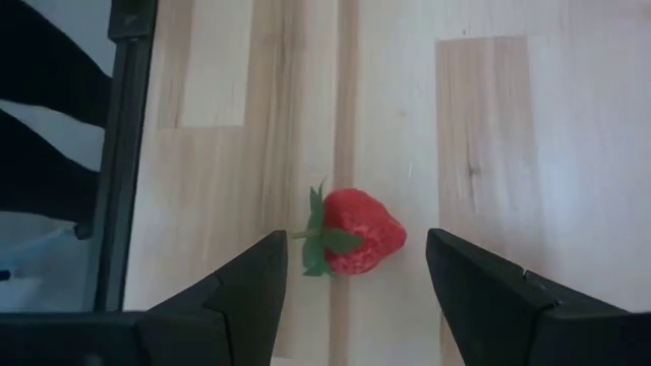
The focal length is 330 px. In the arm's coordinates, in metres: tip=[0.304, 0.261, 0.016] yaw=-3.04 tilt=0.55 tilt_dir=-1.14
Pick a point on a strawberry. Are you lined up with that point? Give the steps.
Strawberry: at (355, 244)
Where the gripper would land: (359, 241)
Error right in the picture ≈ -0.001 m
Error up in the picture ≈ -0.001 m
Picture right, in the arm's axes = (cos(yaw), sin(yaw)) = (cos(-3.04), sin(-3.04)) = (-0.995, -0.101)
Picture up, in the arm's axes = (-sin(yaw), cos(yaw)) = (0.101, -0.995)
Move = error right × picture right + error up × picture up = -0.001 × (-0.995, -0.101) + (-0.001) × (0.101, -0.995) = (0.001, 0.001) m
Goal = tip + move = (0.304, 0.261) + (0.001, 0.001) = (0.305, 0.262) m
Length of the move = √(0.001² + 0.001²) = 0.001 m
Lined up (within 0.02 m)? 0.001 < 0.02, so yes
